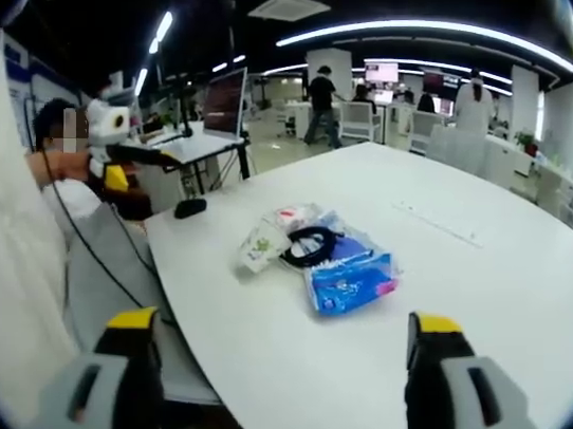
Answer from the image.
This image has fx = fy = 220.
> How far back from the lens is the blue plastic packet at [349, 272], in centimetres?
31.8cm
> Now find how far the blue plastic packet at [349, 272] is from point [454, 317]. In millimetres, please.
205mm
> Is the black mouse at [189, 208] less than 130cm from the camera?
yep
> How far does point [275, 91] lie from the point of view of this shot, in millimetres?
5292mm
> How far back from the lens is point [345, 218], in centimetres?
52.7cm
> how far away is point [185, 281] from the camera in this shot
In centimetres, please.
37.7cm
